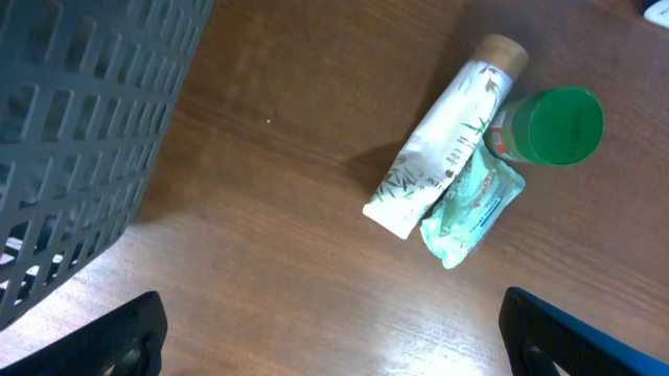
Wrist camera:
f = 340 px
please estimate depth for point x=471, y=299
Answer in centimetres.
Answer: 39.0 centimeters from the camera.
How far from the camera would you say the grey basket at pixel x=84, y=136 is? Answer in centimetres.
Answer: I'd estimate 19.7 centimeters.
Point x=408, y=159: less than 70 centimeters from camera?
Answer: yes
How far into the scene is point x=28, y=189, counting from the camera? Answer in centimetres.
Answer: I'd estimate 16.9 centimeters.
